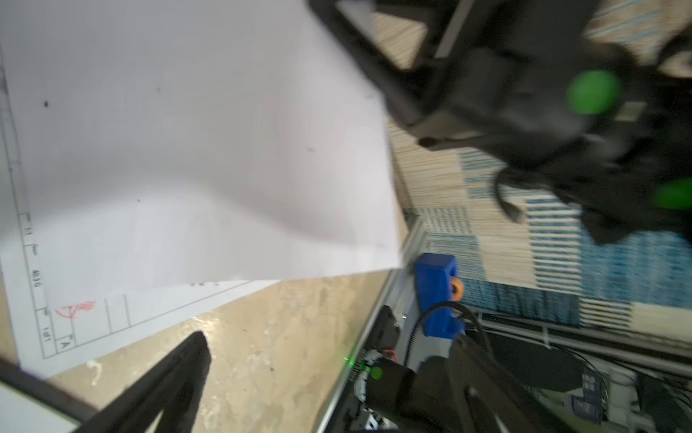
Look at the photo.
Operator: How far is it from the fingertips to the blue block? Reply in plain English.
Robot: Approximately 406 millimetres.
